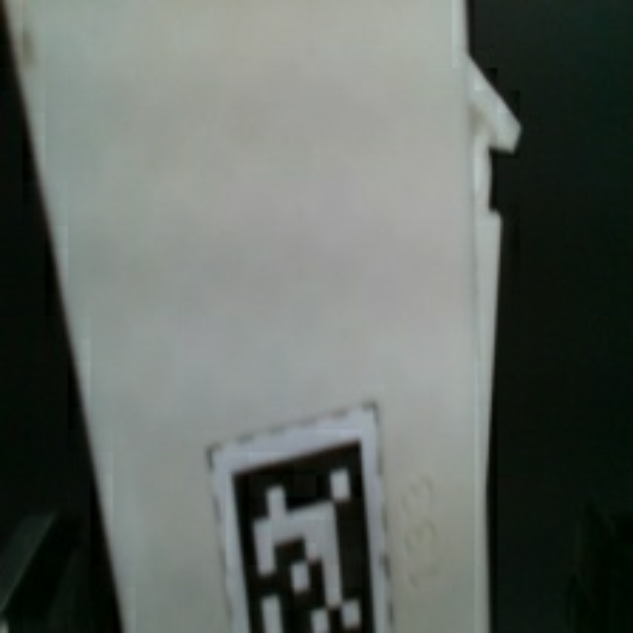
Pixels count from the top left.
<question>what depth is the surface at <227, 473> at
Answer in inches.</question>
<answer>Looks like 2.5 in.</answer>
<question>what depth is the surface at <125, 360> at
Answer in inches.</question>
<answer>Looks like 2.4 in.</answer>
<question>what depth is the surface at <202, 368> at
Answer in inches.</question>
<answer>Looks like 2.4 in.</answer>
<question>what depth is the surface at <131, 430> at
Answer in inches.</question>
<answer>Looks like 2.5 in.</answer>
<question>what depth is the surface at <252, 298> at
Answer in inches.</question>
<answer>Looks like 2.4 in.</answer>
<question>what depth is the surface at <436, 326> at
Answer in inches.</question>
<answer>Looks like 2.5 in.</answer>
